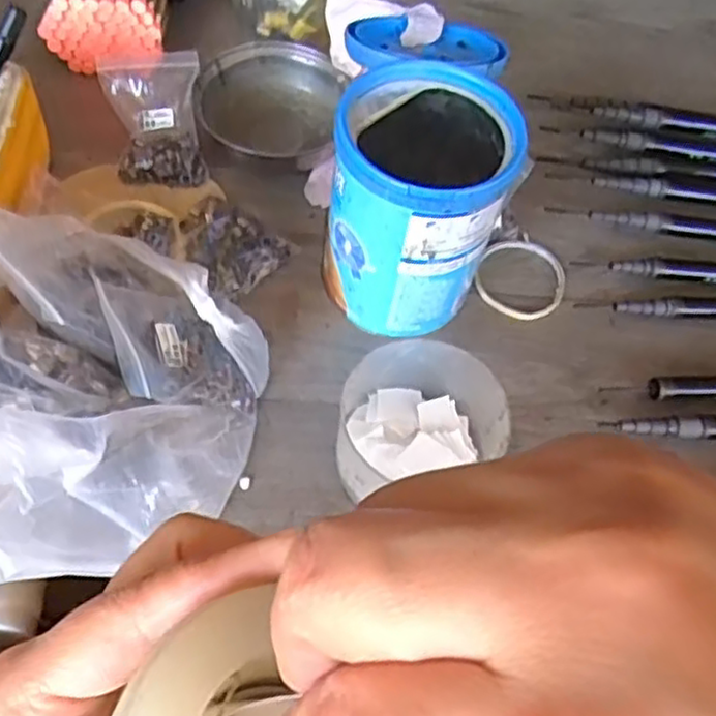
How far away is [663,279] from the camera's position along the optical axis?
2.142 feet

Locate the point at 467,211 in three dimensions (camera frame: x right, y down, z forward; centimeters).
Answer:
(7.0, -9.4, 48.0)

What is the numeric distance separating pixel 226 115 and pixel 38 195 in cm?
20.1

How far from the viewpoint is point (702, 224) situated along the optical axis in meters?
0.687

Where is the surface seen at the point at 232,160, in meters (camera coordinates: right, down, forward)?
(-0.116, -0.183, 0.689)

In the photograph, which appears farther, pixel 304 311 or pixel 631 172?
pixel 631 172

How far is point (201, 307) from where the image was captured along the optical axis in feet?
1.658

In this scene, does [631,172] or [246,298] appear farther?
[631,172]

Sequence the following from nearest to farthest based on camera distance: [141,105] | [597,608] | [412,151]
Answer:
[597,608]
[412,151]
[141,105]

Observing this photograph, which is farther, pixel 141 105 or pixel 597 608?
pixel 141 105

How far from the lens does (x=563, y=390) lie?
1.972ft

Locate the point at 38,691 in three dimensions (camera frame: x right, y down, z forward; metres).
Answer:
(-0.068, 0.071, 0.159)

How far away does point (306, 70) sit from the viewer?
0.719 m

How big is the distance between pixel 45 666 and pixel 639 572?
0.429 feet

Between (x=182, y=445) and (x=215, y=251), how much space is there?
6.73 inches

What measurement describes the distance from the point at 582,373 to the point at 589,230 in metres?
0.156

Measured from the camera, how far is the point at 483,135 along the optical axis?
0.559 m

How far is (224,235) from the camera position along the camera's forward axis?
0.614 m

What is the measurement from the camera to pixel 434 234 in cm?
50.4

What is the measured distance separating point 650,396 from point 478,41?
0.322m

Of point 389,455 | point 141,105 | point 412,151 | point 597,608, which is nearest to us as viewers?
point 597,608

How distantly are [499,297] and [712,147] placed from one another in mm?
301

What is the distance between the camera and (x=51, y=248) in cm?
51.0
